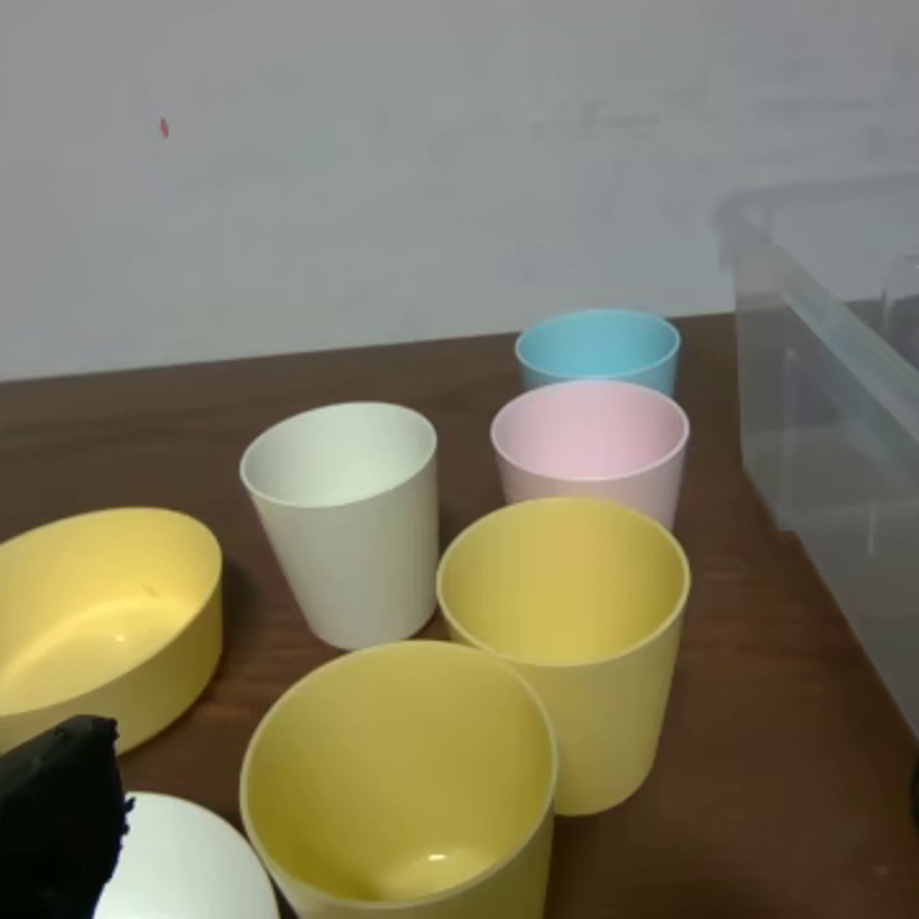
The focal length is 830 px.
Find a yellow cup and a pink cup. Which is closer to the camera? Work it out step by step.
Yellow cup: pixel (565, 570), depth ≈ 29.3 cm
Pink cup: pixel (588, 435), depth ≈ 35.6 cm
Comparison: 29.3 < 35.6
Answer: yellow cup
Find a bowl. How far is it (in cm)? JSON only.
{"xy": [67, 629], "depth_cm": 37.0}
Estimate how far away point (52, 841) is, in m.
0.08
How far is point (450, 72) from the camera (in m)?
0.52
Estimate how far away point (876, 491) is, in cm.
28.8
